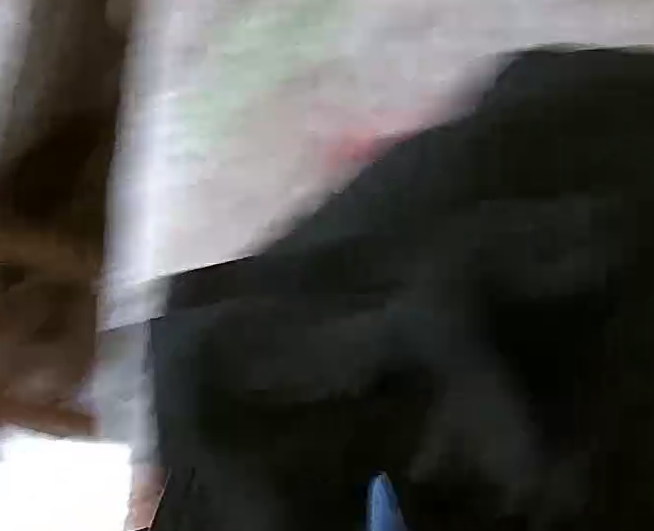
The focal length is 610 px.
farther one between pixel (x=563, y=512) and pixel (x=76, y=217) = pixel (x=76, y=217)
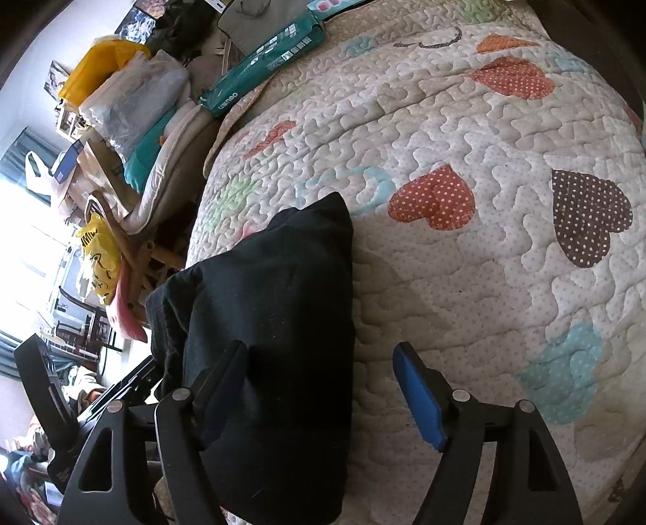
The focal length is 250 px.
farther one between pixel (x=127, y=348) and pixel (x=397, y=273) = pixel (x=127, y=348)
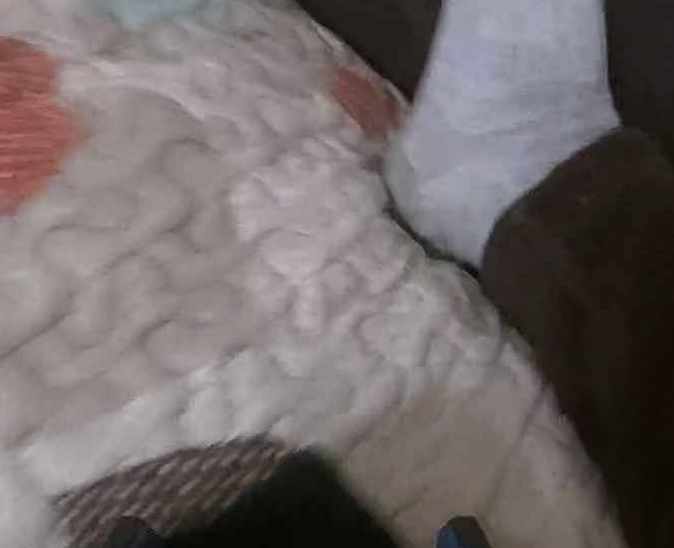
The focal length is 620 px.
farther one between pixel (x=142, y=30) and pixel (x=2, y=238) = pixel (x=142, y=30)
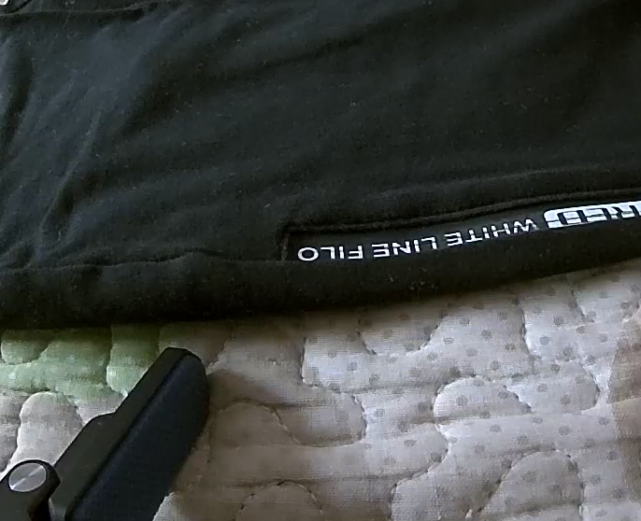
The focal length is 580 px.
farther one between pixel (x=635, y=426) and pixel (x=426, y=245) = pixel (x=426, y=245)
